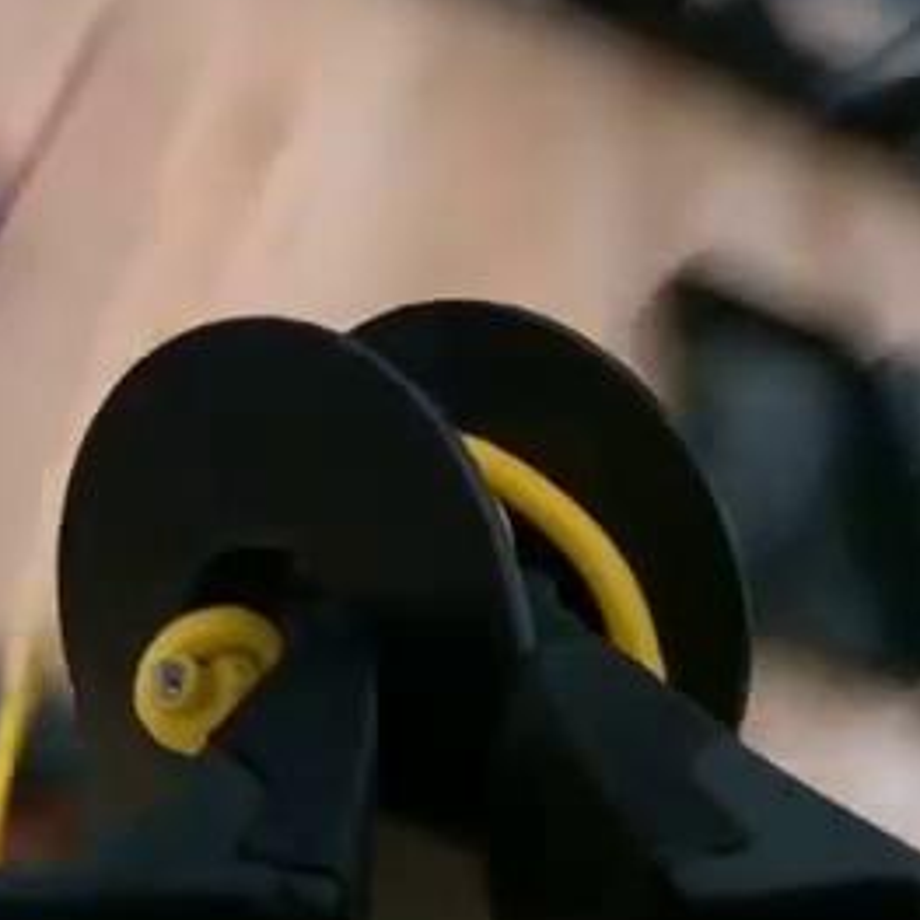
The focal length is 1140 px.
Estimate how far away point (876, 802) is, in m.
0.332
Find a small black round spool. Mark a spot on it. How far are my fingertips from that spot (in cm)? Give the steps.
Where the fingertips would meet: pixel (435, 636), depth ≈ 11.0 cm
Small black round spool: pixel (526, 386), depth ≈ 11.9 cm
Ahead = object depth - fingertip depth = 11.9 - 11.0 = 0.9 cm
Right of the fingertips ≈ 1.0 cm
Down from the fingertips ≈ -2.4 cm
Straight-line distance = √(ahead² + right² + down²) = √(0.9² + 1.0² + (-2.4)²) = 2.8 cm
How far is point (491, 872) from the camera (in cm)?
9.2
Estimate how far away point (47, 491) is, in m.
0.284
